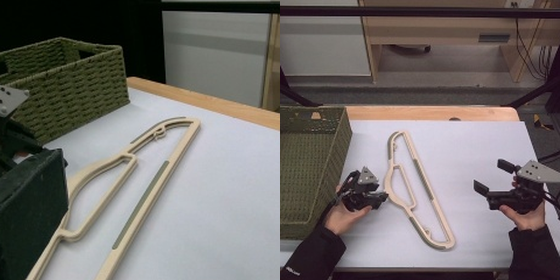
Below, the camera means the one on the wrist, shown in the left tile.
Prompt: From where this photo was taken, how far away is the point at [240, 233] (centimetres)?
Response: Approx. 27.1 cm

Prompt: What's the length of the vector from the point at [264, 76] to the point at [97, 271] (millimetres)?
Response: Approx. 1442 mm

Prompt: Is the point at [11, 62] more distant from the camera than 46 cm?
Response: Yes

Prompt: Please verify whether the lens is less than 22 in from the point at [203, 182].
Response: Yes

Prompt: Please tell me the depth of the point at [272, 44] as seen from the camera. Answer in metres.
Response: Approx. 1.325 m

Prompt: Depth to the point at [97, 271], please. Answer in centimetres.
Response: Approx. 26.3 cm

